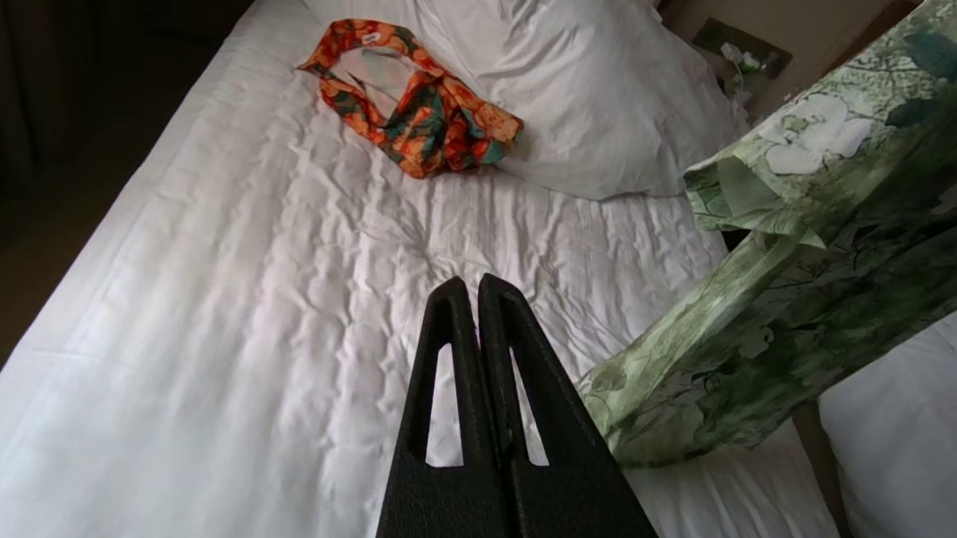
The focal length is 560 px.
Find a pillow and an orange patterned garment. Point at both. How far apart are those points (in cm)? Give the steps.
Pillow: at (604, 96), depth ≈ 108.9 cm
Orange patterned garment: at (422, 112), depth ≈ 102.6 cm
Gap across the image ≈ 36.1 cm
Depth gap = 108.9 - 102.6 = 6.3 cm
Total distance = √(gap across the image² + depth gap²) = √(36.1² + 6.3²) = 36.6 cm
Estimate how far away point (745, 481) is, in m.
0.84
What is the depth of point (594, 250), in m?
1.09
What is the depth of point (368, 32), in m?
1.12
